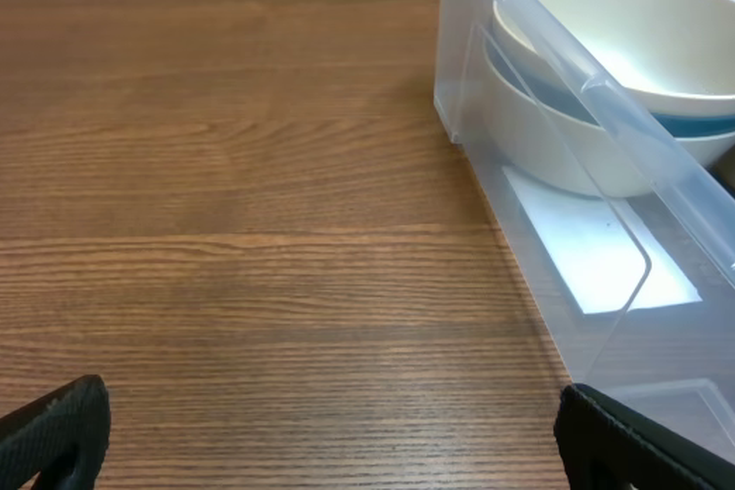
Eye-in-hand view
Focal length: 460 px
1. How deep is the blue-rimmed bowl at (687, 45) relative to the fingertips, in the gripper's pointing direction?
Still 265 mm.
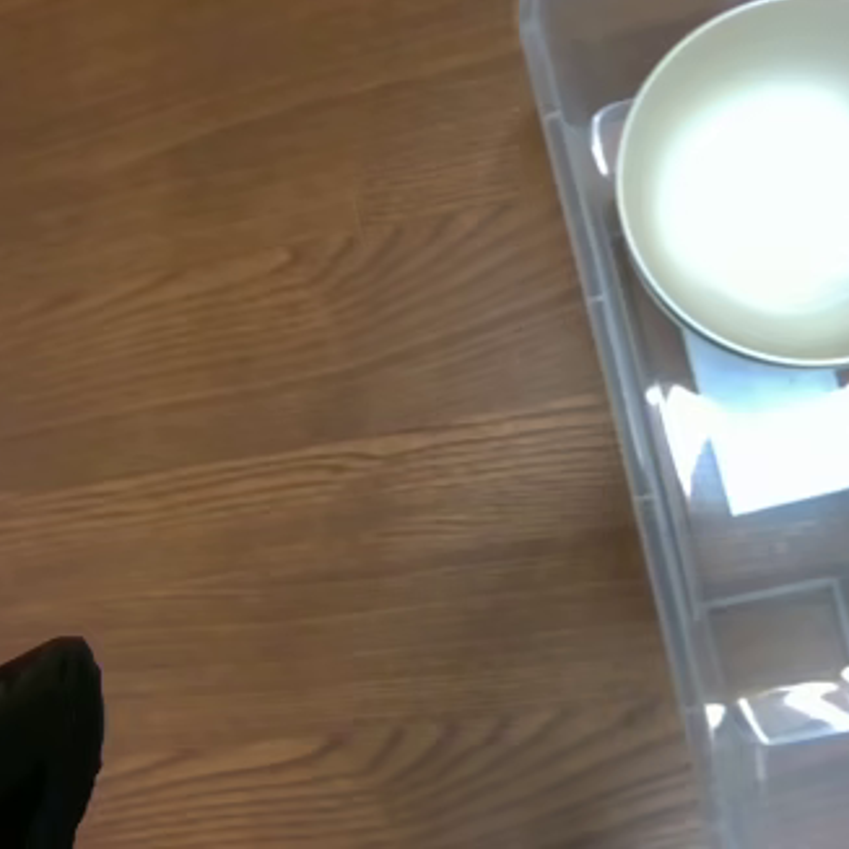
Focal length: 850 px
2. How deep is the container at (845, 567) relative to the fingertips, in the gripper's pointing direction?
Still 278 mm.
